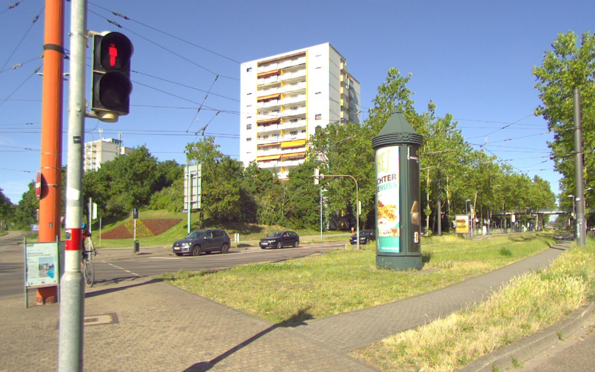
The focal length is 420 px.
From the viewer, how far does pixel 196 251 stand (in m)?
26.0

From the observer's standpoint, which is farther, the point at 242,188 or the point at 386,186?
the point at 242,188

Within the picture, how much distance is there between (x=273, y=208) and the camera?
61513 mm

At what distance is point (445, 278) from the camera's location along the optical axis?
11.2m

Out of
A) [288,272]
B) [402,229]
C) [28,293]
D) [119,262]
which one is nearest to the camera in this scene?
[28,293]

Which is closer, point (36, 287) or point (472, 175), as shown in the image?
point (36, 287)

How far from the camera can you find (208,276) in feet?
41.0

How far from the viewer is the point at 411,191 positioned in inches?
559

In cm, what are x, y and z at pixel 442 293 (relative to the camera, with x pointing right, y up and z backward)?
(290, -209, -856)

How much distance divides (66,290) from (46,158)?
3414 millimetres

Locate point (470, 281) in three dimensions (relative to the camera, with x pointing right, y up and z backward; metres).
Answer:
(4.14, -2.21, -10.23)

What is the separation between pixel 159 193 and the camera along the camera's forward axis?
62.1 m

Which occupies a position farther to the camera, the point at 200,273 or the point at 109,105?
the point at 200,273

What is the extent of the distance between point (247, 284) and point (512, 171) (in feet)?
258

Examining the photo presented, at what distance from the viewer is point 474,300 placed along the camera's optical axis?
7.75 meters

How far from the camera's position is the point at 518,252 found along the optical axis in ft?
64.8

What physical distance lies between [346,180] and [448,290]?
61.1 meters

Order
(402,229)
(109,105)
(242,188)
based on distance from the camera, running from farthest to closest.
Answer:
(242,188) → (402,229) → (109,105)

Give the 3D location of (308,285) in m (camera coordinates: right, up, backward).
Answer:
(0.26, -2.36, -10.33)

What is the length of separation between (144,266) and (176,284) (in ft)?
24.7

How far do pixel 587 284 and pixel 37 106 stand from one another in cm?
1201

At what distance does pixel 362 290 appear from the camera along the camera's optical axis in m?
8.89

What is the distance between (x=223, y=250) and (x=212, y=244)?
0.79m
